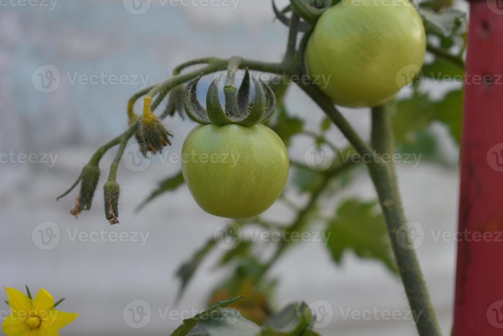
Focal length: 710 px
- how far the unripe tomato on vine near x=234, y=151 from the tomato calyx near x=233, y=103
Tell me briefly.
- It's about 2.3 cm.
- What's the distance to the point at x=496, y=193 from the camera position? Tell me briefly.
- The camera is 26.4 cm from the point at x=496, y=193.
- What is the distance between the camera and the tomato calyx near x=233, y=103? Tell me briefly.
- Around 27.3 cm.
- Is the point at x=236, y=199 nearer than 60 cm to the camera or not?
- yes
- Check whether the distance from the camera to the unripe tomato on vine near x=234, y=151 is below 20 cm.
- no
